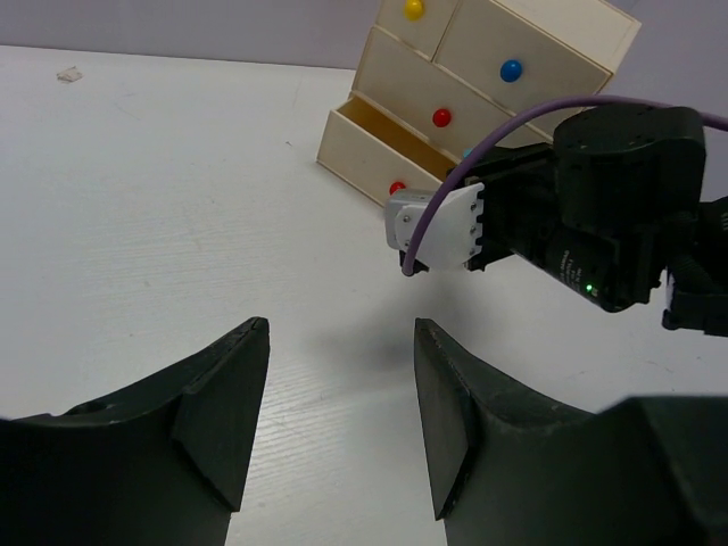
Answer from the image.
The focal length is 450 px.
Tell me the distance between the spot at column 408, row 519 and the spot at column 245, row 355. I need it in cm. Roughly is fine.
It comes to 31 centimeters.
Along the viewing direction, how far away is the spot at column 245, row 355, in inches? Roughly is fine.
5 inches from the camera.
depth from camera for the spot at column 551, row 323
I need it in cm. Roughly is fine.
Roughly 53 centimeters.
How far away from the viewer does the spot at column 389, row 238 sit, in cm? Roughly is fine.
The spot at column 389, row 238 sits about 34 centimeters away.
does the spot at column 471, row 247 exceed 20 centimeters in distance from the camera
yes
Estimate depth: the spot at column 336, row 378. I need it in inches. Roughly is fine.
I'd estimate 16 inches.
